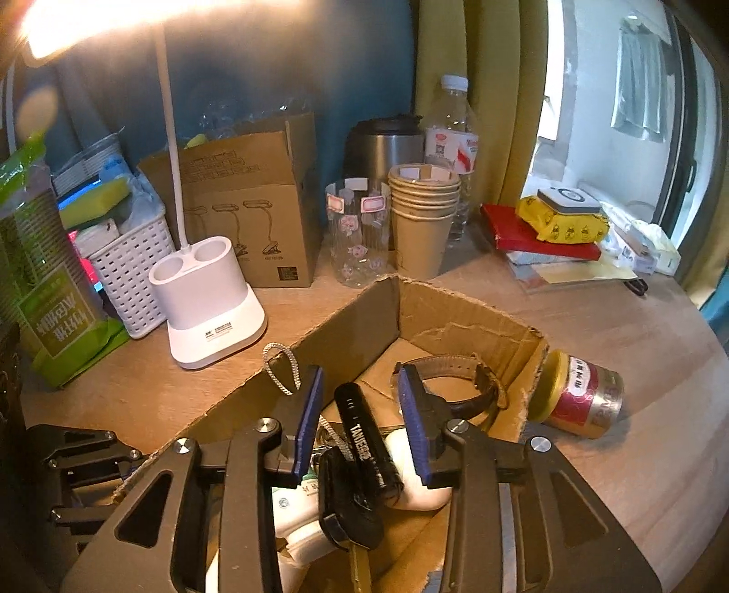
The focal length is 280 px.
**Identify the one closer to the camera: the spot at (192, 310) or the spot at (527, 211).**
spot at (192, 310)

**Identify the one closer to the camera: the black flashlight at (369, 445) or the cardboard box at (465, 319).**
black flashlight

**Identify the one closer to the camera: the red-and-gold can at (581, 395) or the spot at (480, 95).**
red-and-gold can at (581, 395)

**Identify the one closer to the camera: the spot at (419, 357) or the car key at (346, 511).**
car key at (346, 511)

